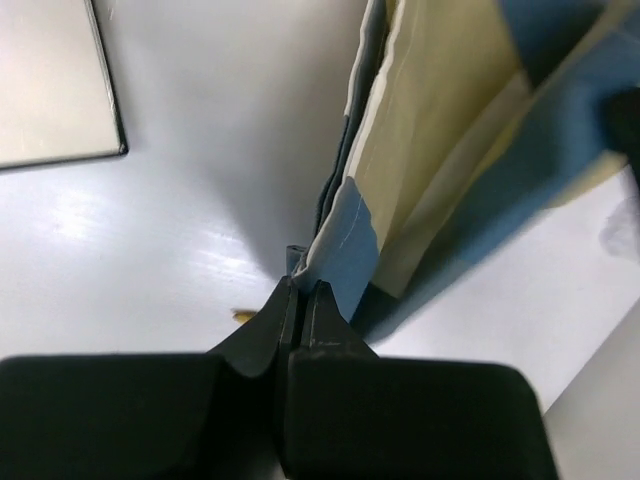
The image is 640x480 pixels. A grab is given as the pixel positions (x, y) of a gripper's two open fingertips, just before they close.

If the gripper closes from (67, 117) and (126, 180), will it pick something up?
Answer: Yes

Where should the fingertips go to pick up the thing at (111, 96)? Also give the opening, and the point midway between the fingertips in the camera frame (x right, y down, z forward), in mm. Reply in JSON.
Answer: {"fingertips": [[60, 111], [152, 170]], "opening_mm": 49, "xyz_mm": [-107, -51, 198]}

